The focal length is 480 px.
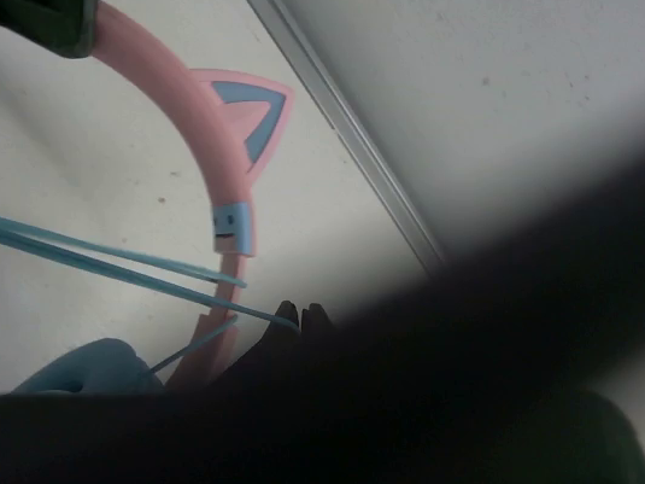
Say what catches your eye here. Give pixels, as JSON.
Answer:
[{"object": "thin blue cable", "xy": [95, 262]}]

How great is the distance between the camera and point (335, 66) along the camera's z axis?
21.96 inches

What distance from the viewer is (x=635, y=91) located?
1.345ft

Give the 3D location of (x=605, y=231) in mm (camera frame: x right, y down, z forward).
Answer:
(291, -11, 499)

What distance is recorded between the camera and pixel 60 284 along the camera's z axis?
0.347 meters

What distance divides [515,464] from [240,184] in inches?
7.05

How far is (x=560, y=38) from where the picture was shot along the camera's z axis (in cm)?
41.8

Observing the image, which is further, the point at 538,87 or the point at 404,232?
the point at 404,232

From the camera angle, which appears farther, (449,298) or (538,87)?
(449,298)

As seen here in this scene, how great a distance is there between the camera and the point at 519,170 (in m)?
0.514

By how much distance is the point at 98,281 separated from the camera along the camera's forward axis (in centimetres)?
36.3

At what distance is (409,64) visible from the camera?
1.674ft

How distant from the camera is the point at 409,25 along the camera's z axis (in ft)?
1.590

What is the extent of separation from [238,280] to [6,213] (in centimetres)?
23.4

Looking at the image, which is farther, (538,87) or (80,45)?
(538,87)

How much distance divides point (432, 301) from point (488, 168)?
16.8cm

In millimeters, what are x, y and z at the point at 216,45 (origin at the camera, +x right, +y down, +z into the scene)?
(-102, -188, 451)

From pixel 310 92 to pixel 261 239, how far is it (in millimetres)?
183
